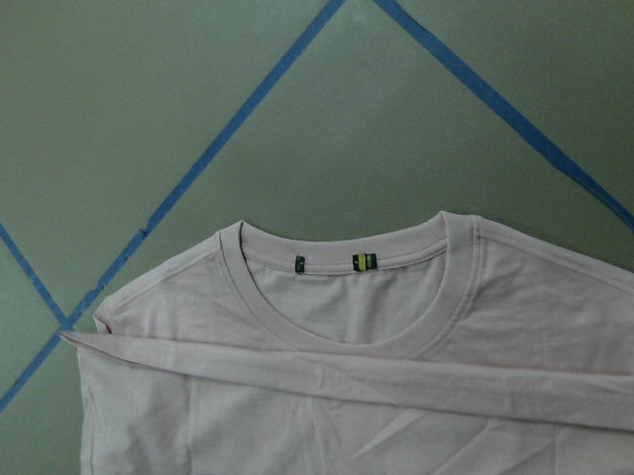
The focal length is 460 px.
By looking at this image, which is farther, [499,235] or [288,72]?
[288,72]

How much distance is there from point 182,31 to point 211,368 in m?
0.28

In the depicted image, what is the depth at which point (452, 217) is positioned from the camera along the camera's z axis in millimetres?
306

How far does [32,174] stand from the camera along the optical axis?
0.44 meters

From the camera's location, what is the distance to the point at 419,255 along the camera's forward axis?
31.4 centimetres

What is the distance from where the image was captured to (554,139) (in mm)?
285

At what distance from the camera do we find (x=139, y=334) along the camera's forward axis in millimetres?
400

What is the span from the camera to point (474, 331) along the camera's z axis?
0.992 feet

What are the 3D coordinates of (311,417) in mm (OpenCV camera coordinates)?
(-5, 135, 342)

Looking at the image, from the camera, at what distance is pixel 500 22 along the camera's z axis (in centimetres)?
29.5

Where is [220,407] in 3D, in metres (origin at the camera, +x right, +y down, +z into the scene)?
(-0.079, 0.138, 0.369)

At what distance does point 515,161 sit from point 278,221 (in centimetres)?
17.0

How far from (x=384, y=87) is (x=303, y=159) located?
7.8 centimetres

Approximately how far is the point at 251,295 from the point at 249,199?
0.07 metres

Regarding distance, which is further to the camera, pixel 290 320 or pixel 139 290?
pixel 139 290

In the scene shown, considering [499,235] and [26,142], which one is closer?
[499,235]

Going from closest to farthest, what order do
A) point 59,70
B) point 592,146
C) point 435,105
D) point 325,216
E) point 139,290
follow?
point 592,146, point 435,105, point 325,216, point 139,290, point 59,70

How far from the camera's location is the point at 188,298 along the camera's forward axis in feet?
1.25

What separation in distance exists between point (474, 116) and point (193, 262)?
0.24m

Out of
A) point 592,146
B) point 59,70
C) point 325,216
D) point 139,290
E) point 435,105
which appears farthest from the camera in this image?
point 59,70

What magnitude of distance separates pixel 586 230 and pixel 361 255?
0.14 meters

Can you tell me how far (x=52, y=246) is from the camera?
432 millimetres

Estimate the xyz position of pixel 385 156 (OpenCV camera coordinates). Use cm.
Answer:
(4.7, -5.6, 32.2)
